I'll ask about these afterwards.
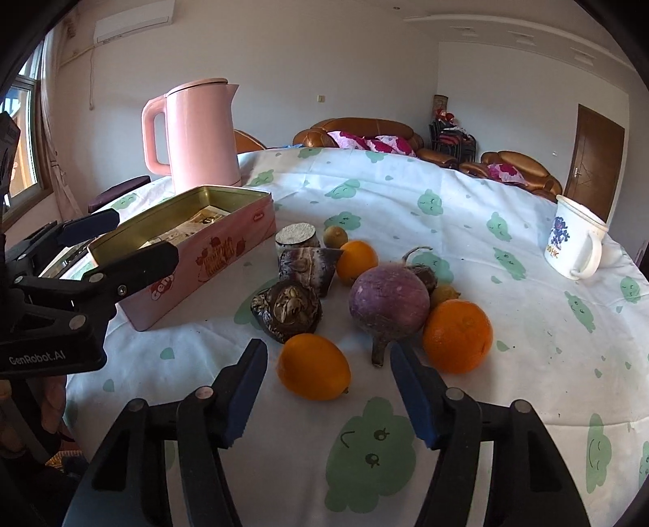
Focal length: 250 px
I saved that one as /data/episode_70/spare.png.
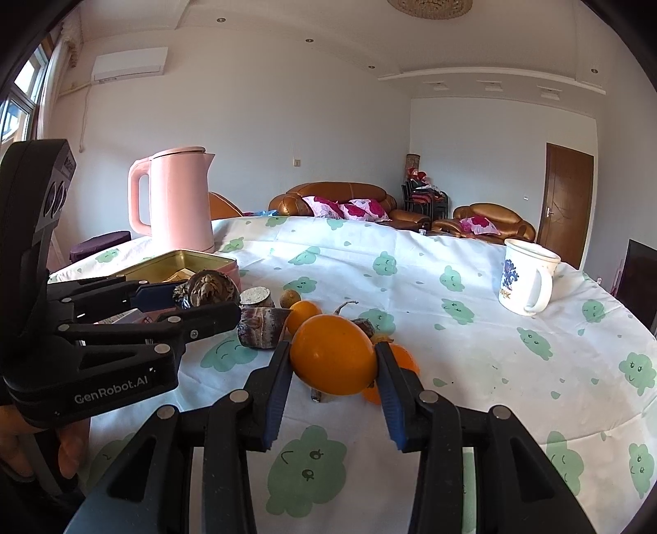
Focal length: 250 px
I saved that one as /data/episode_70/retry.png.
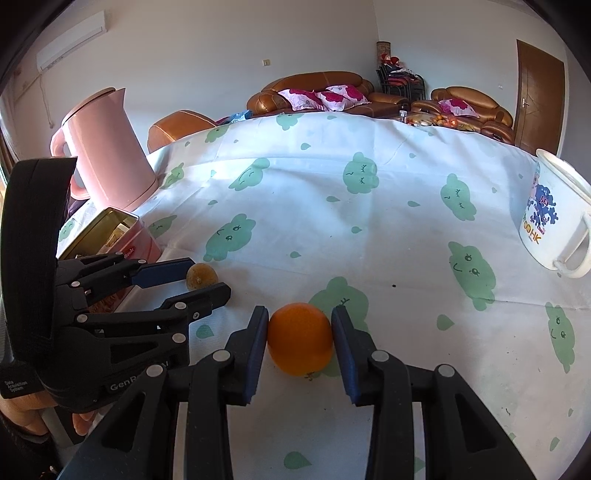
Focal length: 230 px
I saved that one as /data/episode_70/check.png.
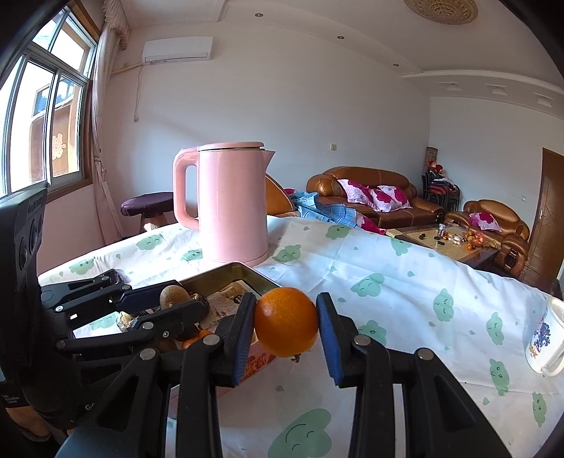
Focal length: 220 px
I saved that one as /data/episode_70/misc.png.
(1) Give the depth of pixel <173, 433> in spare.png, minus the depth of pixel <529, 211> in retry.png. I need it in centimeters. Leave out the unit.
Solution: -289.0
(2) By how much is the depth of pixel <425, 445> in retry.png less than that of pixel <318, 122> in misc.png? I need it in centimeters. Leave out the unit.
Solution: 248.2
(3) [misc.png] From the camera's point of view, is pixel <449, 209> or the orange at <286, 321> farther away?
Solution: pixel <449, 209>
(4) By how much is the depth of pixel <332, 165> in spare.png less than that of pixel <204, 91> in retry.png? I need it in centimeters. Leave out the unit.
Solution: 137.3
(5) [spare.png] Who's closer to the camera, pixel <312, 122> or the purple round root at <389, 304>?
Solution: purple round root at <389, 304>
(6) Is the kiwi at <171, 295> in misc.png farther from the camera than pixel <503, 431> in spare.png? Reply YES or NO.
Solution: YES
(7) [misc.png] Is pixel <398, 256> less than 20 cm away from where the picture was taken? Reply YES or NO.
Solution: NO
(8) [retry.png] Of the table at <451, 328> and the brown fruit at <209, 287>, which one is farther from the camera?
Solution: table
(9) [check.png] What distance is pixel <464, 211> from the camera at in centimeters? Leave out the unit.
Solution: 19.4
